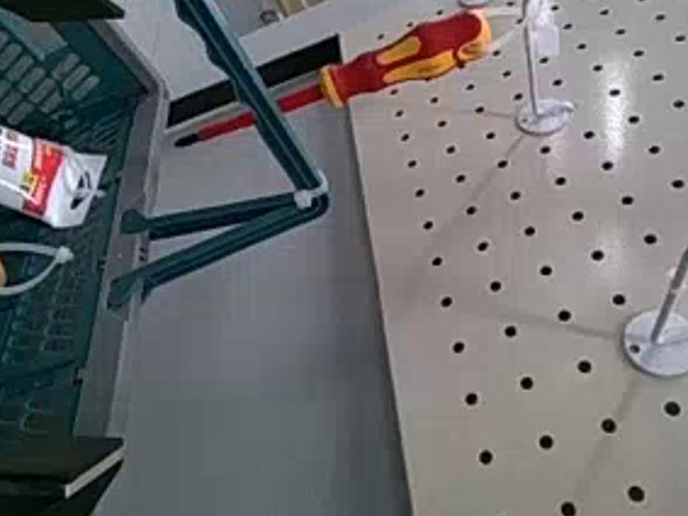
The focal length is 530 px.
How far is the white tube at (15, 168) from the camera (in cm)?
30.1
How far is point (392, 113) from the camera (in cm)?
41.3
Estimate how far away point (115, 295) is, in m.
0.27
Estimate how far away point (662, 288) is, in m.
0.27
